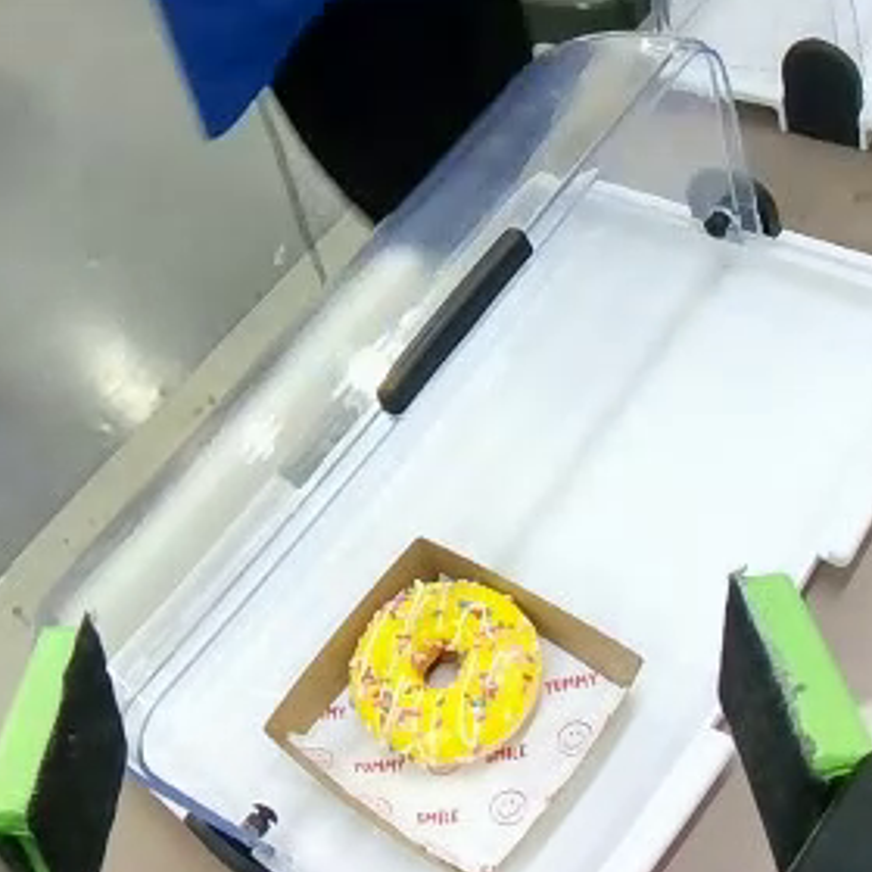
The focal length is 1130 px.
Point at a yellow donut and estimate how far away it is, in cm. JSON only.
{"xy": [474, 624], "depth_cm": 52.3}
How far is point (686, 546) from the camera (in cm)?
54.5
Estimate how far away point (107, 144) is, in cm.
278.5
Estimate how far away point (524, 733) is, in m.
0.499
